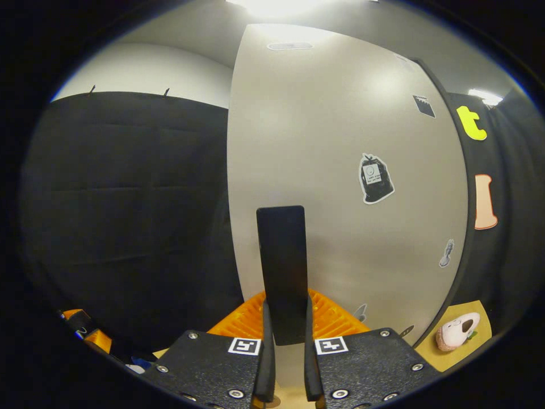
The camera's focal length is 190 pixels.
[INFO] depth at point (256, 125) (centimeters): 15.3
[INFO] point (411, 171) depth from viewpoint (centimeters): 12.3
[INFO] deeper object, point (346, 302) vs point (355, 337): point (346, 302)
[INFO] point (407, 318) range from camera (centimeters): 12.4
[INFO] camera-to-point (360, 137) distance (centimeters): 13.3
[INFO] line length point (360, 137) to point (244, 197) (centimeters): 11.8
